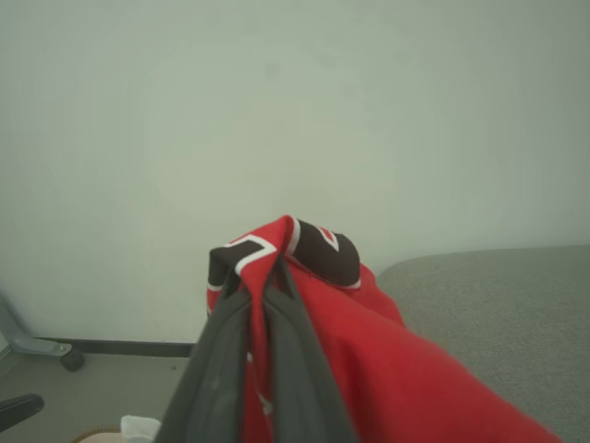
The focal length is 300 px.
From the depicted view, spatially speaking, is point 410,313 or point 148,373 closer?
point 410,313

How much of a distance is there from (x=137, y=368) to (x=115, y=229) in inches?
15.85

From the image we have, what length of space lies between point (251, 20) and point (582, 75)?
1.571ft

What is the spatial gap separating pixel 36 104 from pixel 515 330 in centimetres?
84.4

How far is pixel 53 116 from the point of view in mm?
556

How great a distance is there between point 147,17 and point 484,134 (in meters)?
0.55

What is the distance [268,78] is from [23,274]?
817 millimetres

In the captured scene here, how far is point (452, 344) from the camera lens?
1.108 ft

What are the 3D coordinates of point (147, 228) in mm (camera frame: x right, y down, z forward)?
(-322, 14, 637)

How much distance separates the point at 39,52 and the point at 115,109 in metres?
0.16

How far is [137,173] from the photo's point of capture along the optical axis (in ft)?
1.93

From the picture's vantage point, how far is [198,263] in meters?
0.66

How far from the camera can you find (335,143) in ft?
1.71

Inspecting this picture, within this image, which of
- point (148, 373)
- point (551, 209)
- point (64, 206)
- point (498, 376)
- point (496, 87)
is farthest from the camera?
point (148, 373)

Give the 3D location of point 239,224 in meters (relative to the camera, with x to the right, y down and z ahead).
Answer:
(-0.111, 0.005, 0.604)

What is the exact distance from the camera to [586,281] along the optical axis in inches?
15.07

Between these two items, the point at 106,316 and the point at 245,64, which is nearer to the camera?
the point at 245,64

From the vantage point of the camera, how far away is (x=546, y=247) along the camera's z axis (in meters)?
0.51

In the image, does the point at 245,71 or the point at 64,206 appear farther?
the point at 64,206

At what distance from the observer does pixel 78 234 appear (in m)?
0.67

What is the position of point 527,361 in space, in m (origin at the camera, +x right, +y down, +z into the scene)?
(0.227, 0.137, 0.293)

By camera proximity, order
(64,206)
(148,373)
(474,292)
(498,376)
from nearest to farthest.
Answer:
(498,376), (474,292), (64,206), (148,373)

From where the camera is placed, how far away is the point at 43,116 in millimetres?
557
